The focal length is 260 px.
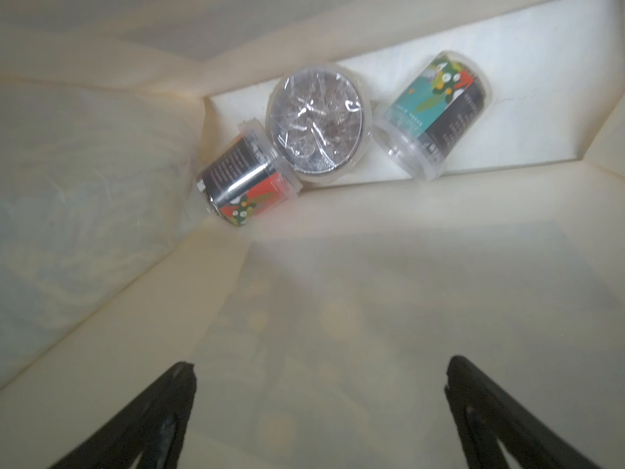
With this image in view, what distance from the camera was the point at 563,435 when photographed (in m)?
0.113

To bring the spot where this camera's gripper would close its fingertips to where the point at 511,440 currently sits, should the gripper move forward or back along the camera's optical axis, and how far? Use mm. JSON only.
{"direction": "back", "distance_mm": 32}

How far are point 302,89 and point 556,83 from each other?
0.199 m

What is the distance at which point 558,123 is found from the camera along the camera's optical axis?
0.207 metres

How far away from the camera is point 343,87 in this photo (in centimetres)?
20.5

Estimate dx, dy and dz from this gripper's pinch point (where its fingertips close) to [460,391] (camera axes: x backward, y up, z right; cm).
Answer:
(0.9, 0.0, 4.5)

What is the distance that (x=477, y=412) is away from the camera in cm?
8.0

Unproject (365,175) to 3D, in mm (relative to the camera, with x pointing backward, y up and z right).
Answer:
(-251, 54, 51)

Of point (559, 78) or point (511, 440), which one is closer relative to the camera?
point (511, 440)

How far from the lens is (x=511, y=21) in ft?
0.596

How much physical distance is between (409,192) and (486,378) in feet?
0.587

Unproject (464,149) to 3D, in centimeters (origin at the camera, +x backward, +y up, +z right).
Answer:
(-22.9, 7.1, 13.7)

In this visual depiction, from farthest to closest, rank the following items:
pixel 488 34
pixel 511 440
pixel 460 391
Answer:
pixel 488 34, pixel 460 391, pixel 511 440

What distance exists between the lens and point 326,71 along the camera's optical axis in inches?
8.02

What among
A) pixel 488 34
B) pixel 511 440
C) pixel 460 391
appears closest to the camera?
pixel 511 440

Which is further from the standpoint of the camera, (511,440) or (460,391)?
(460,391)

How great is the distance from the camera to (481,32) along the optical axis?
0.621ft

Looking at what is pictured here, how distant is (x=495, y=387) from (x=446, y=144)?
0.170m

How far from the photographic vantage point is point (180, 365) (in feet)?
0.305

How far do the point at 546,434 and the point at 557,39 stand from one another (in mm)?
245

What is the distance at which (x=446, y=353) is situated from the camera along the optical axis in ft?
0.485

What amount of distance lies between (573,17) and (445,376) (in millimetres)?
240

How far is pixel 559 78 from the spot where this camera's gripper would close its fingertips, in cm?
26.5

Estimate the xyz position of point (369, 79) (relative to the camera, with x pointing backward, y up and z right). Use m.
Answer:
(-0.224, 0.126, 0.050)

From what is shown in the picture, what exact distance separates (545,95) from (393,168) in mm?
127
